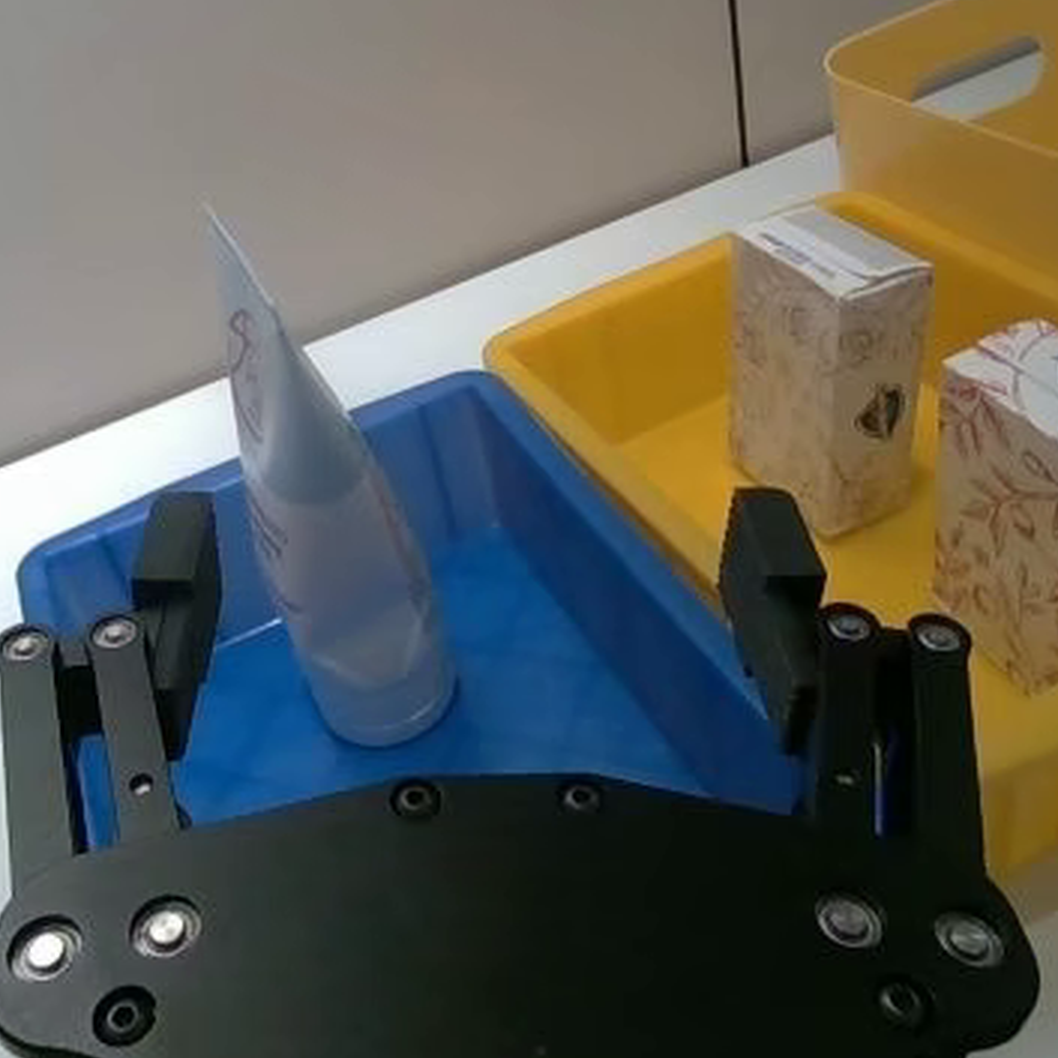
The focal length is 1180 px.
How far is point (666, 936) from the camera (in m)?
0.107
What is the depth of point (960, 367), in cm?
32.3
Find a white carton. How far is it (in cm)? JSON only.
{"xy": [828, 301], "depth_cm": 36.6}
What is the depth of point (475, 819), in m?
0.119
